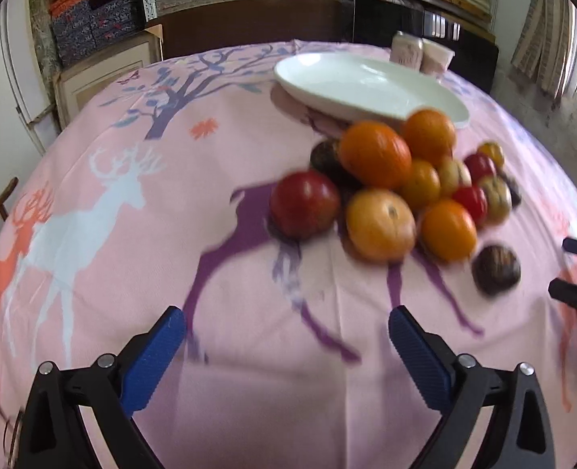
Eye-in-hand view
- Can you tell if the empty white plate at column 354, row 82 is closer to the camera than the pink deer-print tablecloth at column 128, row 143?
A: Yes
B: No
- B: No
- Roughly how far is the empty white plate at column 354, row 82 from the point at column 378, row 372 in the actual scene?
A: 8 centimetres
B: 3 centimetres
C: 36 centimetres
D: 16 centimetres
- C: 36 centimetres
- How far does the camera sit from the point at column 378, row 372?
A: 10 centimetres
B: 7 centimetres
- A: 10 centimetres
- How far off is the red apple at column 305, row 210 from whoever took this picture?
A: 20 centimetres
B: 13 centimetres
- B: 13 centimetres
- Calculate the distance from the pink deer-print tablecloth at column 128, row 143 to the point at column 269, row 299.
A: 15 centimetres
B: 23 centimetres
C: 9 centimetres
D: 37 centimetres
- B: 23 centimetres
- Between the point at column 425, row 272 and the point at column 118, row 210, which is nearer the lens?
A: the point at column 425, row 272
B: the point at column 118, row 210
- A: the point at column 425, row 272
